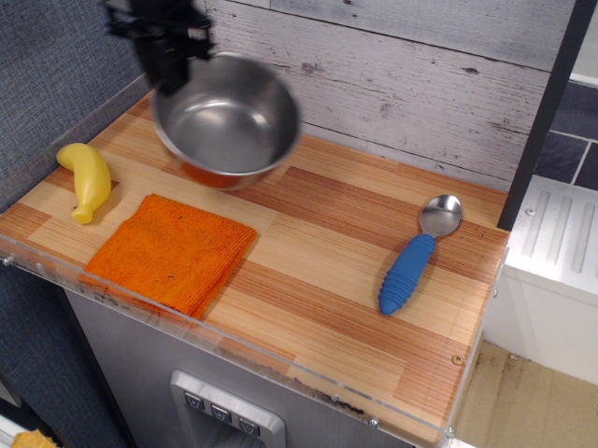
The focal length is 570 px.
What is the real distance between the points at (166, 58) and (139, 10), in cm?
3.7
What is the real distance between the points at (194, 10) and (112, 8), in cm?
6.7
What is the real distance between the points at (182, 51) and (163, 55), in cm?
1.5
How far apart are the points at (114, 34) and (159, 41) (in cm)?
5.8
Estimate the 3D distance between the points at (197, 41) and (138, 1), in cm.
4.8
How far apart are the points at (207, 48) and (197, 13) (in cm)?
2.6
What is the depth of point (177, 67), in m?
0.44
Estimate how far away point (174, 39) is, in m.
0.42
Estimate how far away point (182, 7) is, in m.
0.41
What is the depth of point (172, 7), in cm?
41.2
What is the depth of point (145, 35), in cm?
42.7
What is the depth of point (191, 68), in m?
0.45
